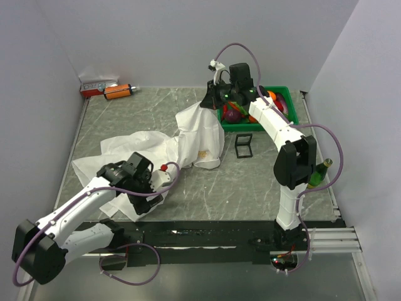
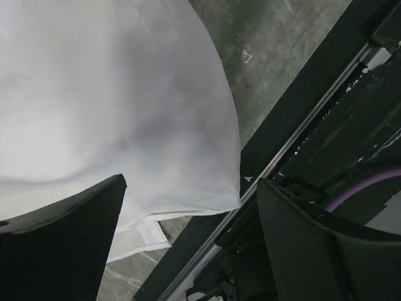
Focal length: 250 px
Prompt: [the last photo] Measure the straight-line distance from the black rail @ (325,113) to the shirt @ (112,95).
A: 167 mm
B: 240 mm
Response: A

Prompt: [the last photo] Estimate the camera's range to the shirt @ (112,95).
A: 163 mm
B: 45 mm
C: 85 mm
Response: A

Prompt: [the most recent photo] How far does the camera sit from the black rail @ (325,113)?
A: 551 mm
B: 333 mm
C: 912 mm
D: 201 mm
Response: D

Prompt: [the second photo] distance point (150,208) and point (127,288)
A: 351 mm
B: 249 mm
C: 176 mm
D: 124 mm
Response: C

